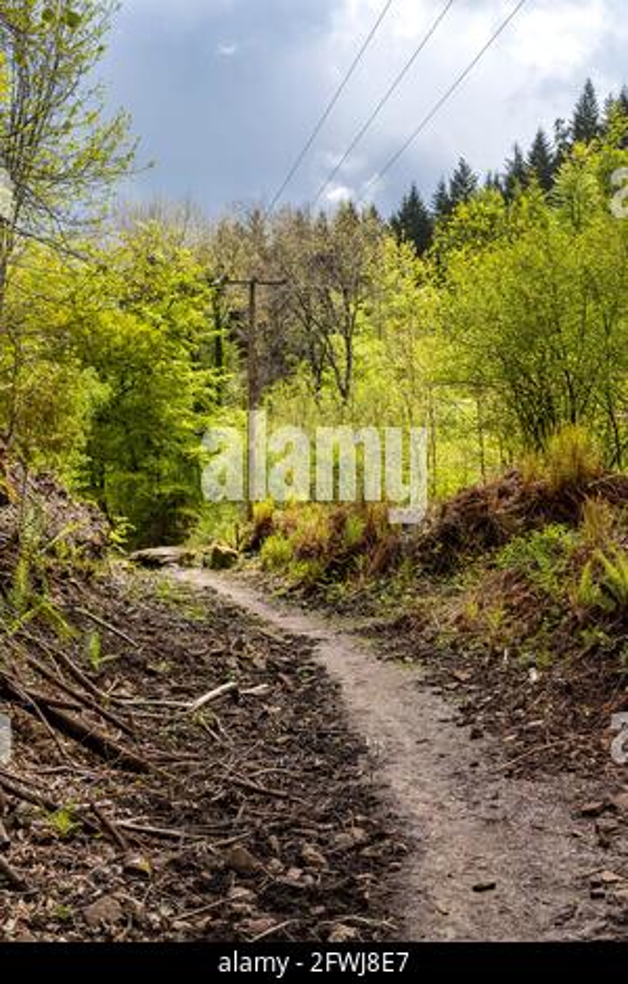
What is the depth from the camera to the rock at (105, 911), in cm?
256.6
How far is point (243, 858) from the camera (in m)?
3.021
